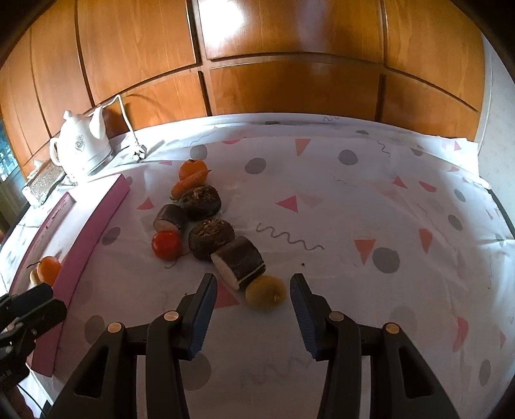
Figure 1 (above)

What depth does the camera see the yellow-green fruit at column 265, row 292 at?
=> 12.9 cm
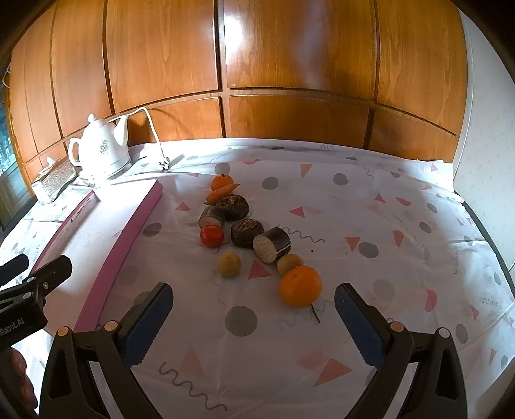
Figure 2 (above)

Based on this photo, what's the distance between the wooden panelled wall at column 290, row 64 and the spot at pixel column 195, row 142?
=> 31.0 cm
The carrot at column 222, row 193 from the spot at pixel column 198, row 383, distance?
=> 25.2 cm
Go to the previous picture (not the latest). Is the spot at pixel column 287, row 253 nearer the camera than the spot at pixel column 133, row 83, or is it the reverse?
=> the spot at pixel column 287, row 253
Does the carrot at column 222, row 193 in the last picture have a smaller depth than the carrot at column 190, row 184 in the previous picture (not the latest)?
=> no
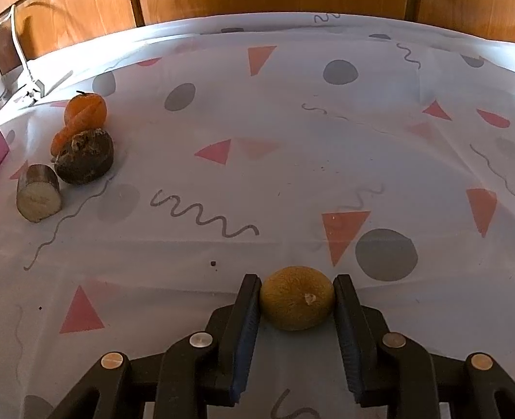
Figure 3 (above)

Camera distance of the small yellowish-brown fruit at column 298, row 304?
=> 10.3 cm
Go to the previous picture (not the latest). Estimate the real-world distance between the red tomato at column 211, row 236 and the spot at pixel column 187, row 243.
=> 3.8 cm
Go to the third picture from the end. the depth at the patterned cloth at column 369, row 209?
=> 19.6 cm
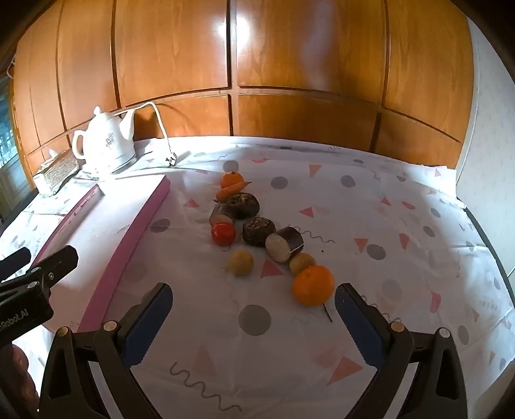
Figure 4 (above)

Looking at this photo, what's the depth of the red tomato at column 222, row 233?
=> 23.1 cm
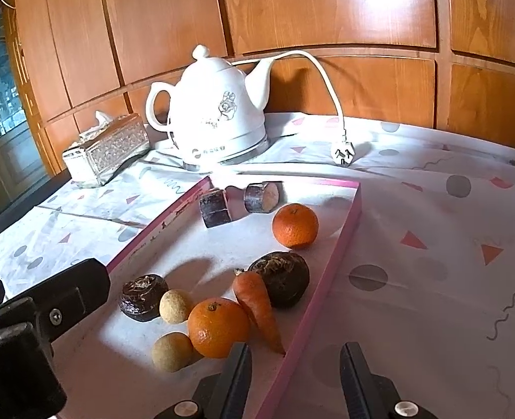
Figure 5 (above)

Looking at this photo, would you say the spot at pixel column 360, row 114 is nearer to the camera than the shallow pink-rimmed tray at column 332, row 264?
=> no
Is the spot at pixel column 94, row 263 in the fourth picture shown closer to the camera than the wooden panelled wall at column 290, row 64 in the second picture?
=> yes
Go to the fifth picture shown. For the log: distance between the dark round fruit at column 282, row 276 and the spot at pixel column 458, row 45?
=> 42.5 cm
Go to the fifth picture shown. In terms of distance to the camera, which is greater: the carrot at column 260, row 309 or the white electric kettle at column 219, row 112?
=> the white electric kettle
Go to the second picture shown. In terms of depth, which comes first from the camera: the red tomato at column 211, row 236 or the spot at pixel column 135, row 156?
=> the red tomato at column 211, row 236
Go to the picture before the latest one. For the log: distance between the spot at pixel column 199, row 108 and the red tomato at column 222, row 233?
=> 39.6 cm
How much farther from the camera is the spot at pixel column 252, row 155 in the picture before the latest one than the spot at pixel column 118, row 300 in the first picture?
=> 28.5 cm
